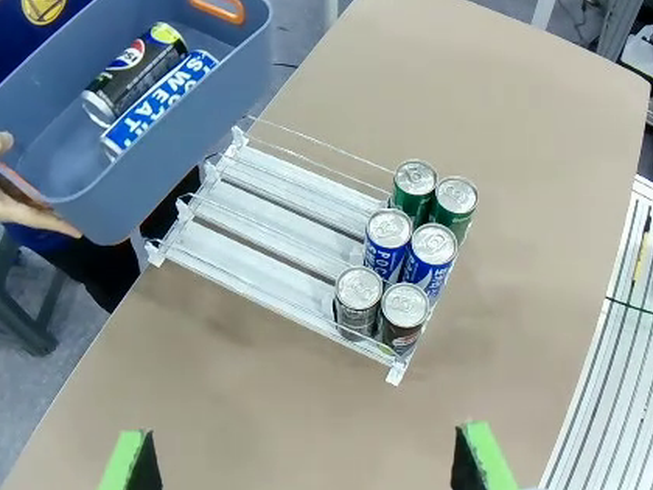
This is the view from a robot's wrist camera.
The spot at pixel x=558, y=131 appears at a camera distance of 0.866 m.
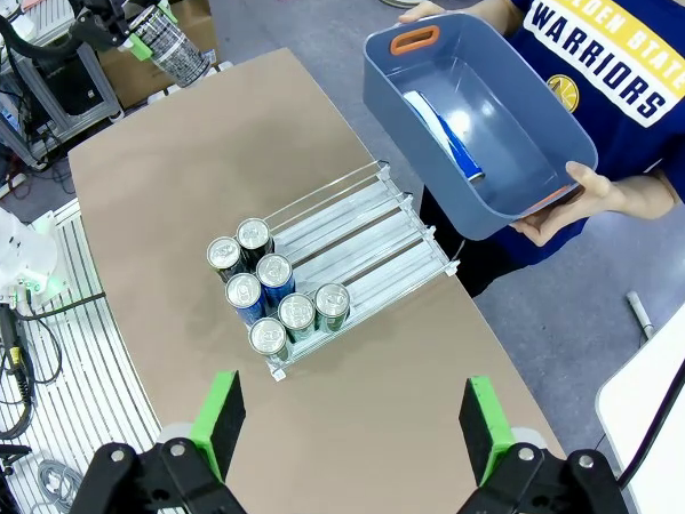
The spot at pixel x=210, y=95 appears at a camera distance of 0.869 m.
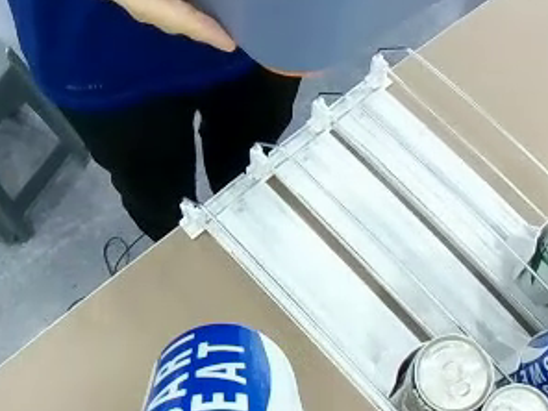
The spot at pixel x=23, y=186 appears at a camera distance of 1.492 m.
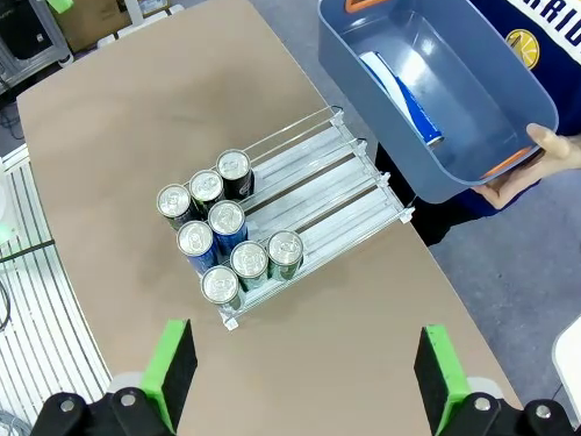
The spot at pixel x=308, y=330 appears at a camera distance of 0.680 m.
